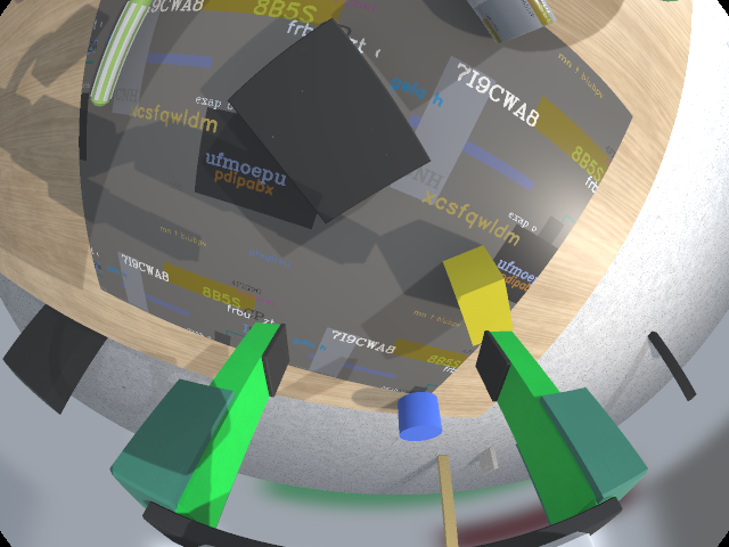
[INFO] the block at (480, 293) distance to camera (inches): 5.4
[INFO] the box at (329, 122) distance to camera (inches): 4.1
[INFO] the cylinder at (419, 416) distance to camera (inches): 9.1
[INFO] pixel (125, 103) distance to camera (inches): 4.1
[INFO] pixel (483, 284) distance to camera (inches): 5.3
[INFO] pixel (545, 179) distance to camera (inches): 5.2
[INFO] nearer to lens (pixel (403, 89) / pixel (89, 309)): pixel (403, 89)
